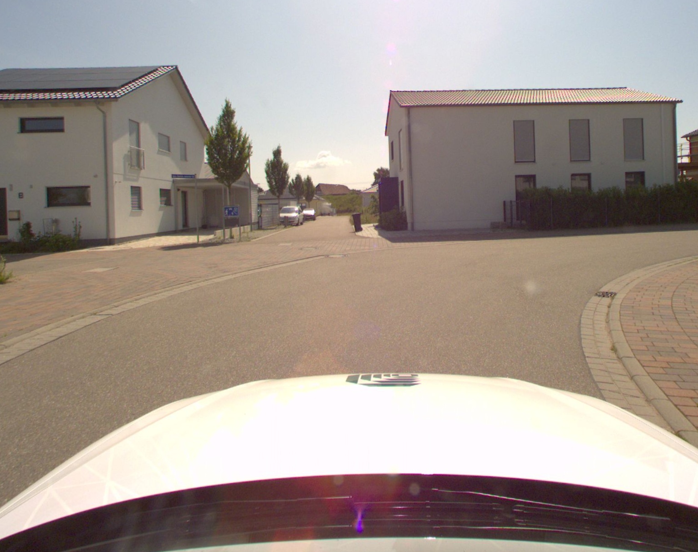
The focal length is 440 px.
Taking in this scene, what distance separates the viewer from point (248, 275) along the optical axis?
33.0 ft

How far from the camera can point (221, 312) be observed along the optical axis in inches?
257

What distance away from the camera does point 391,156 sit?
2787 centimetres

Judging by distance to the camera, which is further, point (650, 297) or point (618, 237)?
point (618, 237)

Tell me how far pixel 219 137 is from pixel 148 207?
5.19m

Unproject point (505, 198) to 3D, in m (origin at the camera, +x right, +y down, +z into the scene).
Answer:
(7.78, -3.75, 21.04)

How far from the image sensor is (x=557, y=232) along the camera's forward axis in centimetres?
1735

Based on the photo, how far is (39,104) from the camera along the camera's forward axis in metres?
18.3

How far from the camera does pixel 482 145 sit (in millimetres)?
20636

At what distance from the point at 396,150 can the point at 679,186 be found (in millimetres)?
14040

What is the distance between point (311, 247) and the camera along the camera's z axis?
1583 cm

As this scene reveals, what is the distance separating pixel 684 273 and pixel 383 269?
6.15 m

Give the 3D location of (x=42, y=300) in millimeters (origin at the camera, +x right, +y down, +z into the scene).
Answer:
(-5022, 347, 7768)

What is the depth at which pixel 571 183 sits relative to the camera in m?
20.9

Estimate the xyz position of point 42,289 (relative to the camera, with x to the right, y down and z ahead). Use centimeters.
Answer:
(-567, 19, 874)

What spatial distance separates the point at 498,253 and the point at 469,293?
222 inches

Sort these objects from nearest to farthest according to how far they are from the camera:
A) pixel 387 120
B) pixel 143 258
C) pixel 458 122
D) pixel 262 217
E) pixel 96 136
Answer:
pixel 143 258 < pixel 96 136 < pixel 458 122 < pixel 387 120 < pixel 262 217

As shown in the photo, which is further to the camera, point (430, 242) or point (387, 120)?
point (387, 120)

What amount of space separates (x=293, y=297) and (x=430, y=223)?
1478 cm

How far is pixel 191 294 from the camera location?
8235 millimetres

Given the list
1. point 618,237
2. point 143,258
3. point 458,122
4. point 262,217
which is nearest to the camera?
point 143,258

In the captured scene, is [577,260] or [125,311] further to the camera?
[577,260]

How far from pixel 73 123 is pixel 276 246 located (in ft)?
34.2
